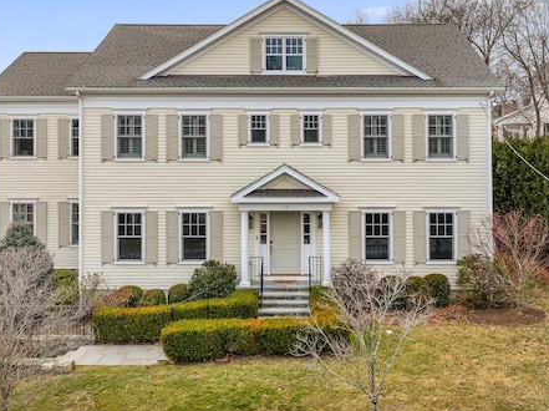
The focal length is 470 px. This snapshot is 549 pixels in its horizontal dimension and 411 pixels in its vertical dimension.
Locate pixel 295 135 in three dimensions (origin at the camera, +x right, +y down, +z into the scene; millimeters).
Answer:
(721, -2405, 15839)

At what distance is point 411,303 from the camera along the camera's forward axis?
14.1 m

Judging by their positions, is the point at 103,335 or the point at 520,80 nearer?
the point at 103,335

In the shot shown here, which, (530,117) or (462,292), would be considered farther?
(530,117)

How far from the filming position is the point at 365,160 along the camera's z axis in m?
15.8

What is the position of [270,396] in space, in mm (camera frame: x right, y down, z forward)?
(-67, 3649, 9281)

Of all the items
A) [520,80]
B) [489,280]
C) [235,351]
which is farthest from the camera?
[520,80]

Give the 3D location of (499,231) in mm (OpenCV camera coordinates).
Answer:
(7072, 788, 14652)

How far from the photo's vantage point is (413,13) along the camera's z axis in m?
35.3

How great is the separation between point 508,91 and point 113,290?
29.4 m

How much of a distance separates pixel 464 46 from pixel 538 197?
6370 millimetres

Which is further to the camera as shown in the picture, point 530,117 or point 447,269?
point 530,117

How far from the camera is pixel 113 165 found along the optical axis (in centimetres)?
1591

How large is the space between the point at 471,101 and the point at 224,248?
968 centimetres

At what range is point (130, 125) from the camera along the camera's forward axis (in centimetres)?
1593

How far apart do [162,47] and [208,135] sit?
4.68 m

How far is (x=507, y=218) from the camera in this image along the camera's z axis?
1508cm

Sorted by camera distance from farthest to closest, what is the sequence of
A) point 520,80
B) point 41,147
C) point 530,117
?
point 530,117, point 520,80, point 41,147

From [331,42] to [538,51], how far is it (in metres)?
19.8

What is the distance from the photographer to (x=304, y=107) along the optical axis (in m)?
15.8

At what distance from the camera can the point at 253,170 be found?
15.9 meters

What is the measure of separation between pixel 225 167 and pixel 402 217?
6203 mm

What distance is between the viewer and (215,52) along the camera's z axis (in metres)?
15.9
